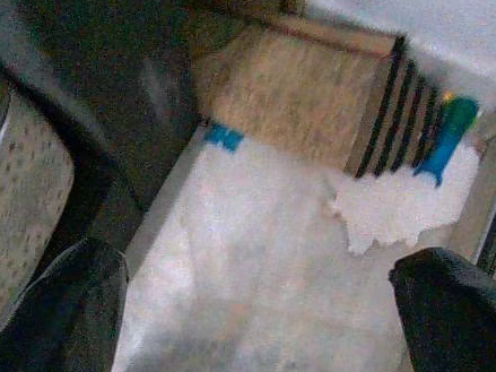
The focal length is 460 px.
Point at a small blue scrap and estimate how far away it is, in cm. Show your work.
Location: (222, 135)
Opposite edges: (208, 130), (239, 145)
Span in the image = √((239 − 208)² + (145 − 130)²) = 34 px
True span ≈ 5.8 cm
Distance = focal length × true span ÷ span in the image = 460 × 5.8 ÷ 34 = 78.5 cm
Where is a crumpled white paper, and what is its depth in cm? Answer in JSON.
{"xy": [396, 198], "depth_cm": 74.7}
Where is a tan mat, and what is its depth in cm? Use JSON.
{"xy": [297, 91], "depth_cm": 72.3}
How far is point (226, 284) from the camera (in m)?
0.73
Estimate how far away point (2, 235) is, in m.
0.46
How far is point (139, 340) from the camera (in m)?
0.71
